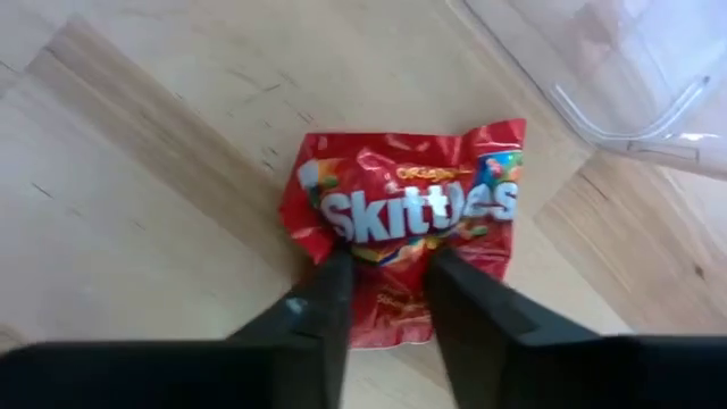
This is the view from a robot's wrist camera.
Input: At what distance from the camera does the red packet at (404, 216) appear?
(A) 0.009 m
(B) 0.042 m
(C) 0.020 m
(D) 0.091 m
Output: D
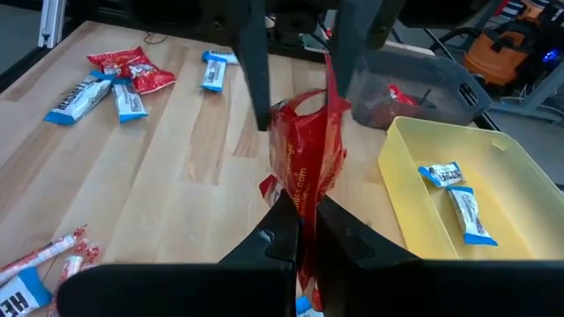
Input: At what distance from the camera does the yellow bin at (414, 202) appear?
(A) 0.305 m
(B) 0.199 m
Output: A
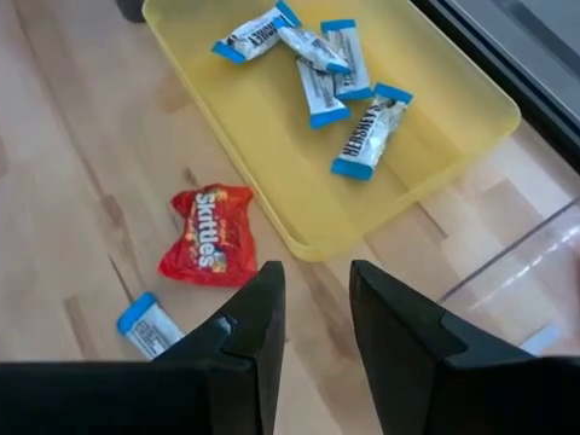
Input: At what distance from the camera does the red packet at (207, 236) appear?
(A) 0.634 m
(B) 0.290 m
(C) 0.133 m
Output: B
